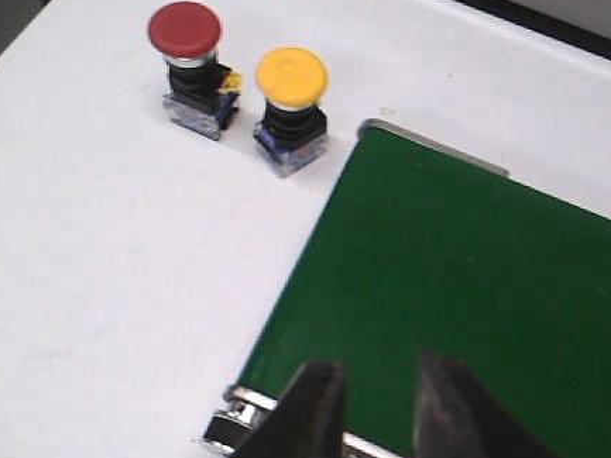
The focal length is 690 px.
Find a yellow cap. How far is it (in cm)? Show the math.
Position in the image: (289, 75)
Edge pixels: (256, 78), (326, 78)
Size in pixels = 326 - 256 = 70 px
True size ≈ 3.7 cm
Distance from the camera = focal length * true size / size in pixels = 690 * 3.7 / 70 = 36.5 cm
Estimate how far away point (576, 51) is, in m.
0.496
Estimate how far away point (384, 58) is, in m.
0.474
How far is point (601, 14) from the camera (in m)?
0.479
